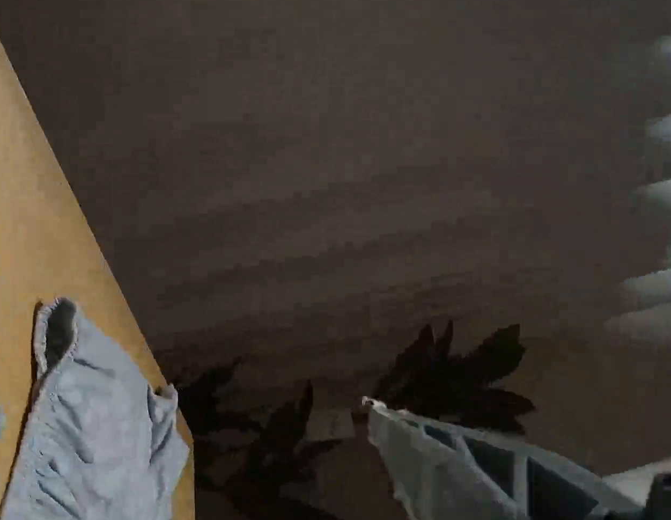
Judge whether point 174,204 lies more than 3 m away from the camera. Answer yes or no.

no

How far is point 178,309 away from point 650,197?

My estimate is 1.30 m.

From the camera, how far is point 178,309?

The depth is 1.33 m.

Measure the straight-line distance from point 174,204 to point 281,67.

About 0.37 m, straight-line.

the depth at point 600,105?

Roughly 1.25 m.

